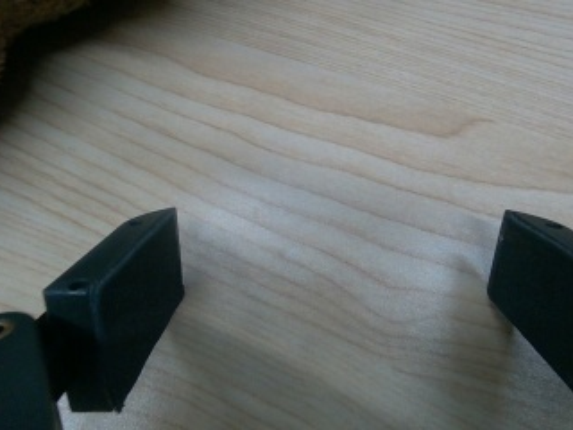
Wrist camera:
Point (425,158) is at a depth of 4.9 in.
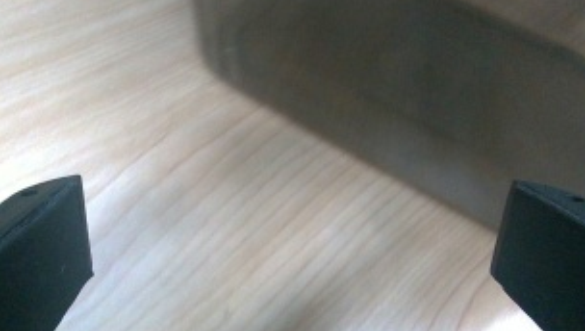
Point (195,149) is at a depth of 6.6 in.
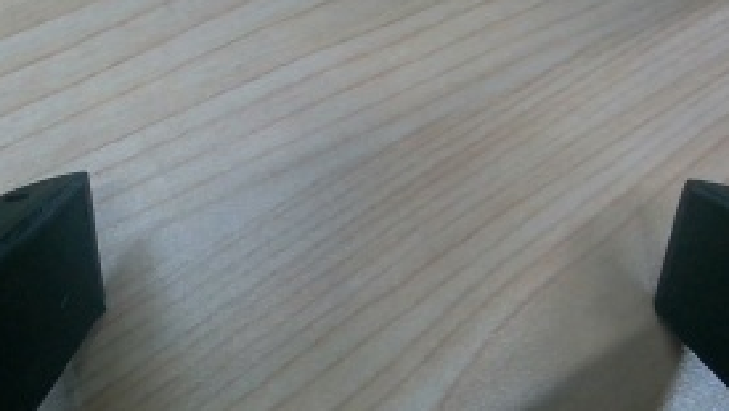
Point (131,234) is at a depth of 4.0 in.
